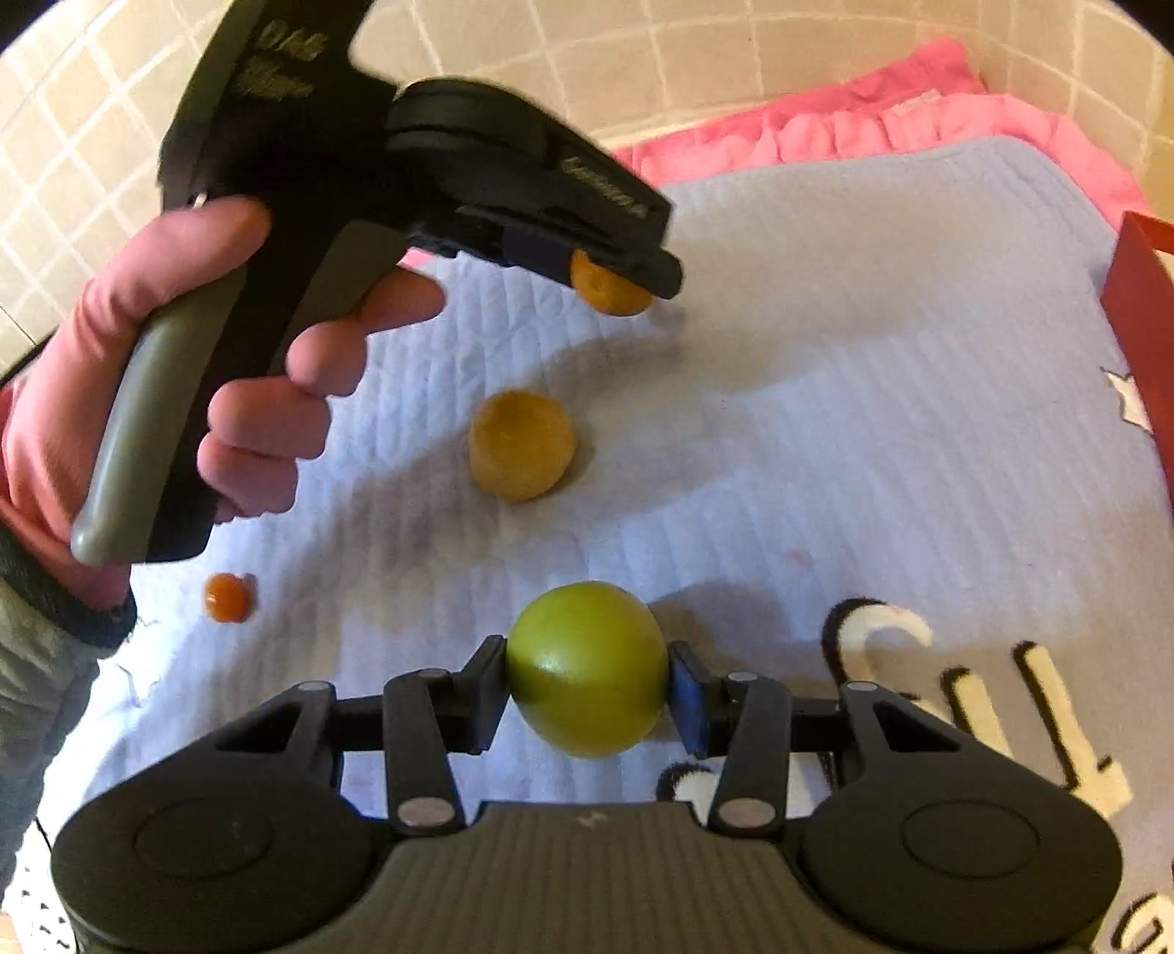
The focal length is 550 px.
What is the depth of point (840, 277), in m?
0.253
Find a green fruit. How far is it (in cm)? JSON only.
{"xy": [588, 665], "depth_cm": 11.5}
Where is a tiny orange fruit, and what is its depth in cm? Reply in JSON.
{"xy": [229, 596], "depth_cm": 23.6}
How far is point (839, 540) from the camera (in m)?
0.190
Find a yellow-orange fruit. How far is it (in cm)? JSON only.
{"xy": [522, 445], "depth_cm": 21.4}
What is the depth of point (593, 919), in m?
0.040
